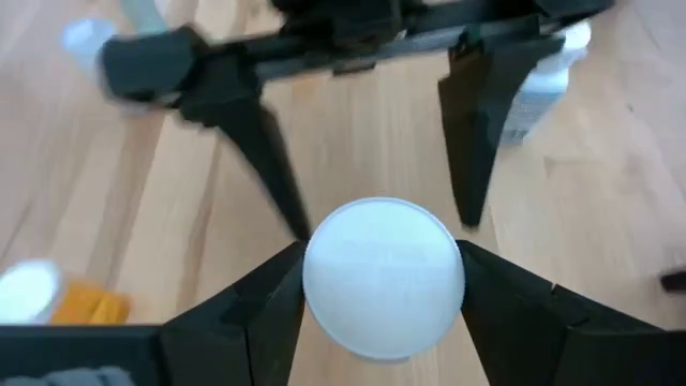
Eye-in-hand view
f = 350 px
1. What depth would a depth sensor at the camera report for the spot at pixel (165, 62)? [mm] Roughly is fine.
Maybe 112 mm.
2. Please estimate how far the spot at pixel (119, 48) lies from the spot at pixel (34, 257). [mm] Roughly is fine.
About 174 mm, straight-line.
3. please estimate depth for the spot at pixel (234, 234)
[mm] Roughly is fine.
It's roughly 220 mm from the lens.
